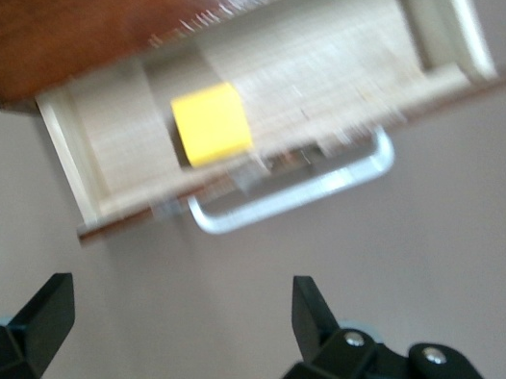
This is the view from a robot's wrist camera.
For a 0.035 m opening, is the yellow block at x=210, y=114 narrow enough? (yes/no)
No.
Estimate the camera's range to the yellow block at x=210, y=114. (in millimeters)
The yellow block at x=210, y=114 sits about 283 mm away.
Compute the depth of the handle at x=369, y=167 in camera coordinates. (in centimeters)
The depth is 30 cm.
